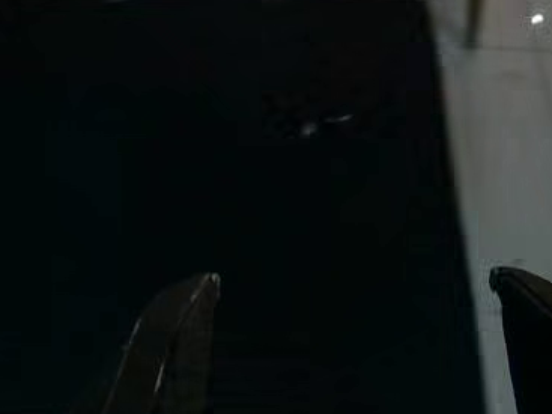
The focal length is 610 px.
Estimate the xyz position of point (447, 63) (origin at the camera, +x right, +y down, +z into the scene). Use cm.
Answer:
(33.1, -27.5, 117.2)

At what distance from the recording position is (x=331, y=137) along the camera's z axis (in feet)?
3.495

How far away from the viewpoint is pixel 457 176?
3.342ft

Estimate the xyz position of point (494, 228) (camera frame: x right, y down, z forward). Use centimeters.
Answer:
(34.8, 3.3, 96.6)

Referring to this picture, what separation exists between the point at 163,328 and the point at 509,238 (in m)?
0.951

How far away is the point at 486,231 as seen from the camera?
96.3cm

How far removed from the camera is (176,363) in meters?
0.082

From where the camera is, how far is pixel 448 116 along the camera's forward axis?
3.586 ft

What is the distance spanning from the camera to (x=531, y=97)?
1.126 metres

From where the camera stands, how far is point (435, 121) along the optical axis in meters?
1.085

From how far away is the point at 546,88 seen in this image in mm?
1140

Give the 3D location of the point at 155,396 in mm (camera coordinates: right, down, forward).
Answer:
(-14, 23, 75)

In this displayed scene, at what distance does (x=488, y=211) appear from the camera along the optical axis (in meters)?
0.983
